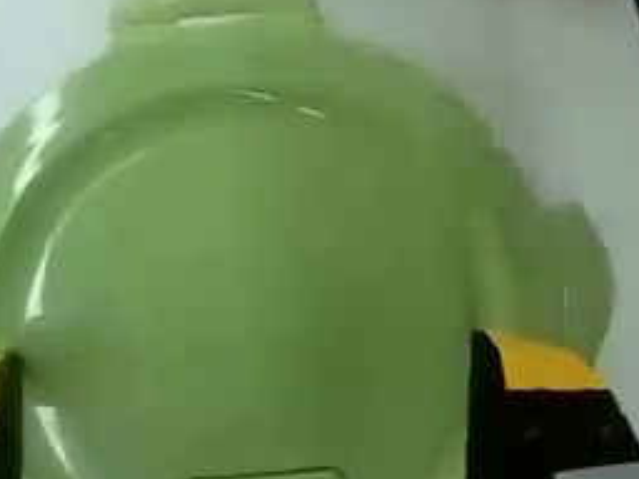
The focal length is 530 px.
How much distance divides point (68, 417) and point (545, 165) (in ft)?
0.65

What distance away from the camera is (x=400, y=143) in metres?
0.12

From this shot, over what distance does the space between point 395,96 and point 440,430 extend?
0.277ft

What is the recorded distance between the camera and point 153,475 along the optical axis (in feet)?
0.39

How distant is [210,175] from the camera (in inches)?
4.65

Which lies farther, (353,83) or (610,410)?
(353,83)

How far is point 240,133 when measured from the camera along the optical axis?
0.12 m

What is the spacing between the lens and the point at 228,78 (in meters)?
0.12

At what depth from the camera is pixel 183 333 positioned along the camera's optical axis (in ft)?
0.39

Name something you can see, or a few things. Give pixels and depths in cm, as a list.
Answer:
- round green container [250, 318]: 12.1 cm

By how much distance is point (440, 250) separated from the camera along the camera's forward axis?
0.418 ft

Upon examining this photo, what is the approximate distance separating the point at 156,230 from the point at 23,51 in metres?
0.13

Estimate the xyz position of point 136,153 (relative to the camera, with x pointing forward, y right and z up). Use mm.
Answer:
(115, -42, 19)

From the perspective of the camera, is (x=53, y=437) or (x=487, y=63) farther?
(x=487, y=63)

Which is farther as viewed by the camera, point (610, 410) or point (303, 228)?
point (303, 228)

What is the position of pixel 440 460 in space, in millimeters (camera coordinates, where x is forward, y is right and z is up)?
(128, 33, -58)

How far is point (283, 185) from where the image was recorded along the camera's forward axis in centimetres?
12.0

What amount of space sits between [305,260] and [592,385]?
0.235ft
